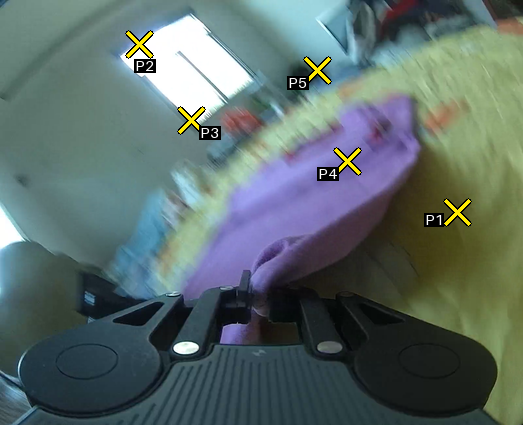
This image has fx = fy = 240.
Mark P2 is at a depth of 2.04 m.
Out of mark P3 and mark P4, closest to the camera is mark P4.
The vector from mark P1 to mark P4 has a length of 0.21 m.
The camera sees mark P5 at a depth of 2.56 m.
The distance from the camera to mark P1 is 0.15 m.
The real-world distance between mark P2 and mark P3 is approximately 1.24 m.
